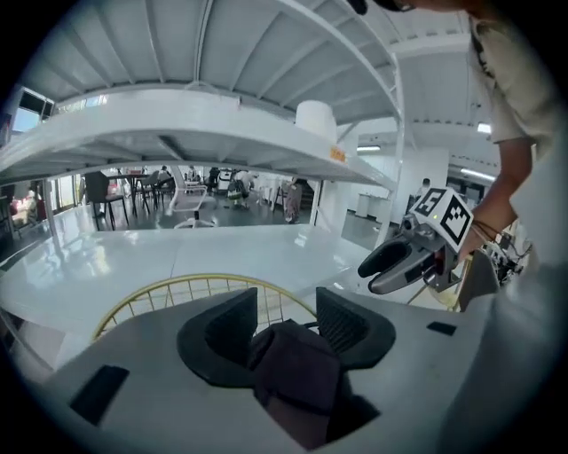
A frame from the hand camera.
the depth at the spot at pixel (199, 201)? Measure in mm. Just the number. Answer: 1273
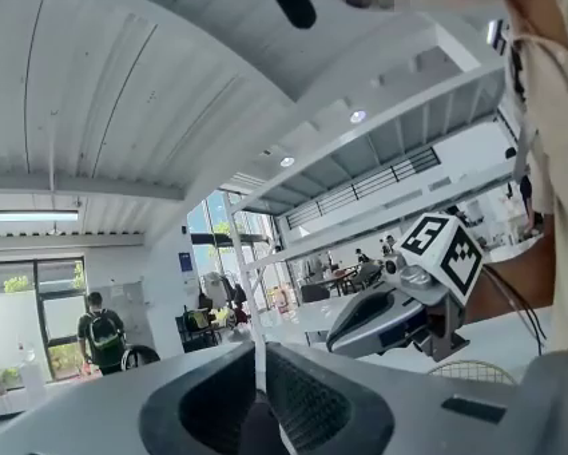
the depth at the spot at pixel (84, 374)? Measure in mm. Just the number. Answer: 1921
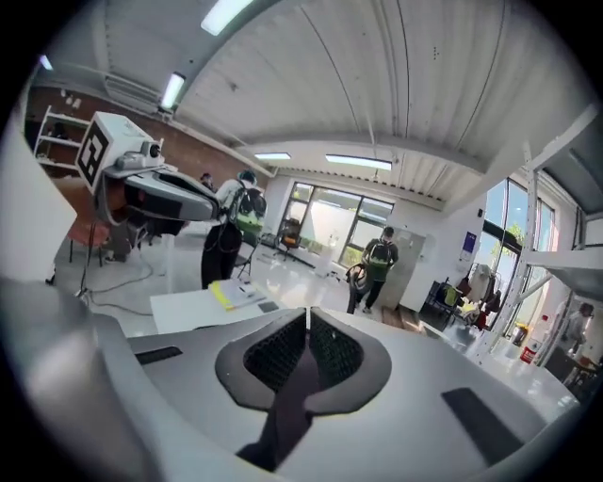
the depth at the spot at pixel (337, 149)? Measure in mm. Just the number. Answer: 2635
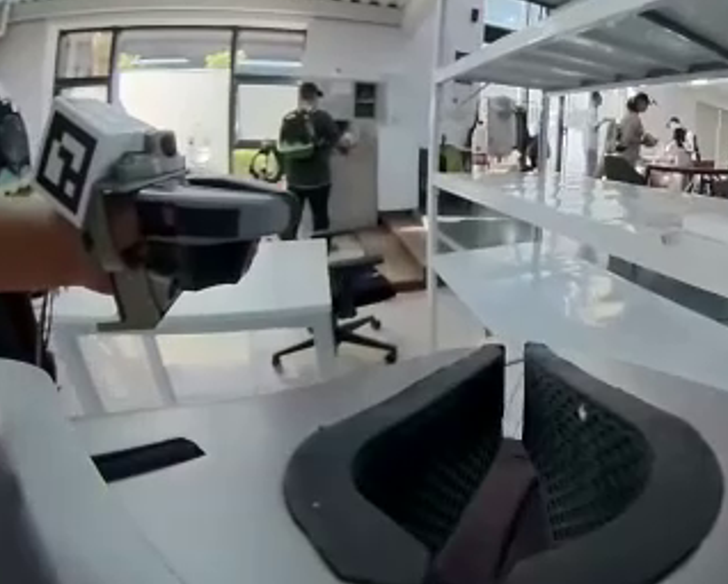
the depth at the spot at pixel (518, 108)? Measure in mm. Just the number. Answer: 4101
